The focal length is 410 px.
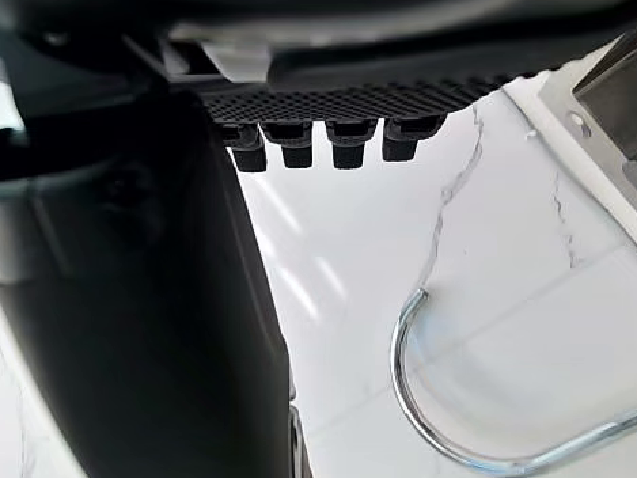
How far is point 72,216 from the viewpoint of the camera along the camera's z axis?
4.4 centimetres

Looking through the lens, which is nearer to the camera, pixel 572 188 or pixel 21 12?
pixel 21 12

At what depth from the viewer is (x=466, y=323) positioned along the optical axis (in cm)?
51.3

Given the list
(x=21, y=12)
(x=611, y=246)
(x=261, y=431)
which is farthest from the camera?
(x=611, y=246)

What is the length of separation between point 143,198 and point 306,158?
4.69 inches

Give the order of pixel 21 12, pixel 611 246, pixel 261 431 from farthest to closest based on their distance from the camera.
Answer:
pixel 611 246
pixel 261 431
pixel 21 12

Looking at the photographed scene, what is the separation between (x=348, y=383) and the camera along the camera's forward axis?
1.840ft

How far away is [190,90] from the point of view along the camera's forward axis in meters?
0.060

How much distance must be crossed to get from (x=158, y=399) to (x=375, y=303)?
508 millimetres

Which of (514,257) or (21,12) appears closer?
(21,12)

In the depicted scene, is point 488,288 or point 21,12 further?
point 488,288

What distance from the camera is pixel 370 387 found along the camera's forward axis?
21.69 inches

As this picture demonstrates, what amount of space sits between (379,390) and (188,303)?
1.770 feet

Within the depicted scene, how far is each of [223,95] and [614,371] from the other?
21.83 inches

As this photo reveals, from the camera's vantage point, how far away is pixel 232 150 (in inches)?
5.13

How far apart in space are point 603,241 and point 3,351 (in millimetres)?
894

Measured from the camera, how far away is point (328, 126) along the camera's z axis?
0.434 feet

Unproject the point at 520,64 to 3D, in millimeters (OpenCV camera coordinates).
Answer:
(31, -27, 64)

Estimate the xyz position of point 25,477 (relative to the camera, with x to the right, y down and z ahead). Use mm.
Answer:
(-487, 396, 676)

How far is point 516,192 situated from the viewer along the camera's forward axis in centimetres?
49.1

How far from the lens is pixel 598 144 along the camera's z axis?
35.0 centimetres

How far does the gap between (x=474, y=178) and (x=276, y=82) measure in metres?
0.487

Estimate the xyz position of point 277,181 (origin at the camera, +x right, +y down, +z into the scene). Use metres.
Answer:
(-0.058, -0.083, 0.588)
